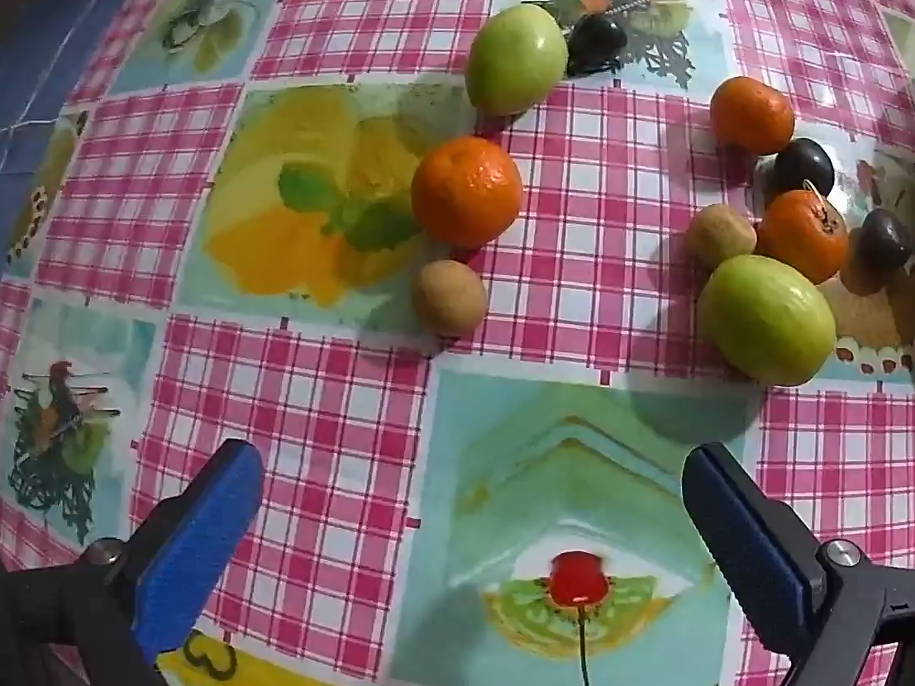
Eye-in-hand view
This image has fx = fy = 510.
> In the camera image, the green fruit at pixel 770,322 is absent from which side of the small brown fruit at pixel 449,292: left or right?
left
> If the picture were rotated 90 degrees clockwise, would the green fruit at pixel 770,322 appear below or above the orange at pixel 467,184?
below
